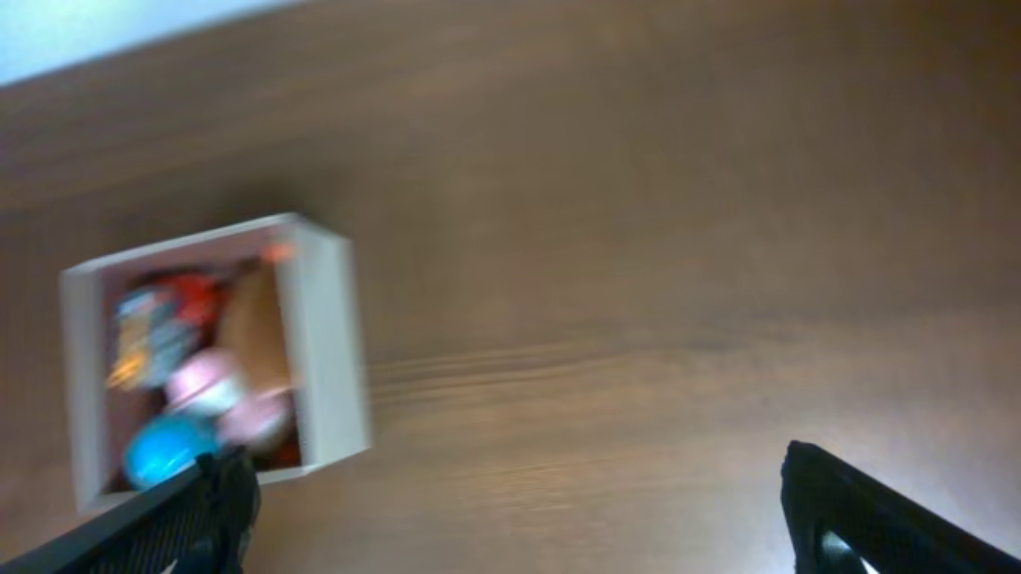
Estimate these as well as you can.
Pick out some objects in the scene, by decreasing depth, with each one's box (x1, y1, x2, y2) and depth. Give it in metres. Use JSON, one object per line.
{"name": "brown object", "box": [0, 0, 1021, 574], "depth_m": 0.442}
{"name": "pink ball", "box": [219, 391, 294, 454], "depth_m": 0.431}
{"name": "pink ball", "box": [164, 348, 247, 416], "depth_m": 0.416}
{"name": "white box", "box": [61, 214, 370, 512], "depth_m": 0.411}
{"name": "brown object", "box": [217, 265, 292, 394], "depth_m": 0.403}
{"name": "blue ball", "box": [124, 415, 220, 489], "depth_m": 0.385}

